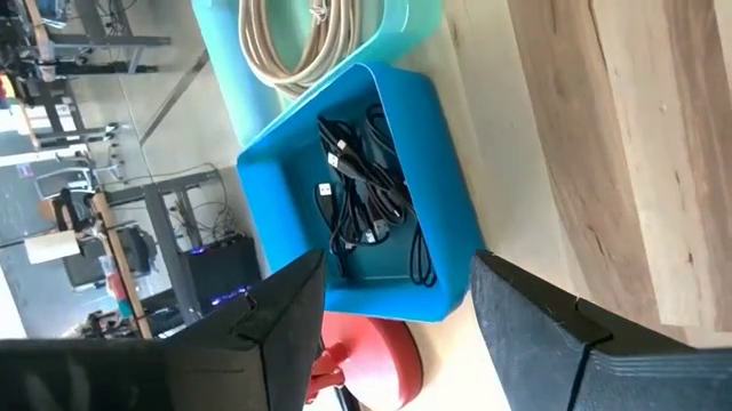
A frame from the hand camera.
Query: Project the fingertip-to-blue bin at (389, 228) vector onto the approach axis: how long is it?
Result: 8.9 inches from the fingertips.
